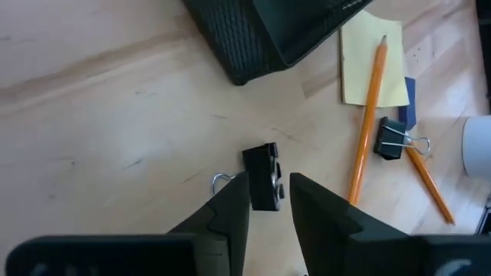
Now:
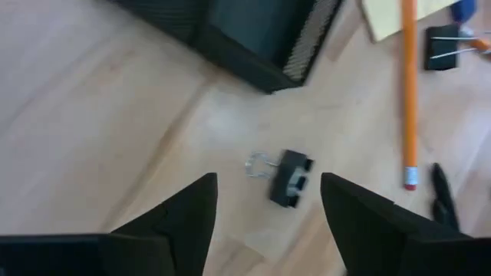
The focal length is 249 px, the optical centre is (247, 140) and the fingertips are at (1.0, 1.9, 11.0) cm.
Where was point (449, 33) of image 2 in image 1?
[397, 128]
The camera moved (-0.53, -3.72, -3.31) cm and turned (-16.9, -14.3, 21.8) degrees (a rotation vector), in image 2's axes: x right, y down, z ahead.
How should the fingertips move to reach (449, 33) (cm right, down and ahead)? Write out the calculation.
In image 1: (397, 128)
Lens distortion: small
Corrected for the turn = (397, 128) rotated by (16.9, 14.3, -21.8) degrees = (484, -51)
Shift in y = -51 - 33 = -84 px
Pixels from centre = -51 - 140 = -191 px
Depth = (focal length * move down - pixels from centre * move ahead) / shift = (249 * (-3.72) - (-191) * (-3.31)) / (-84) = (-926.28 - 632.21) / (-84) = -1558.49 / (-84) = 18.6 cm
Right of the camera ≈ 15.3 cm
Down from the camera ≈ -8.1 cm
Offset = (right, down, depth) - fingertips = (15.3, -8.1, 18.6) - (1.0, 1.9, 11.0) = (14.3, -10.0, 7.6) cm
Would the fingertips close on that exact spot? no
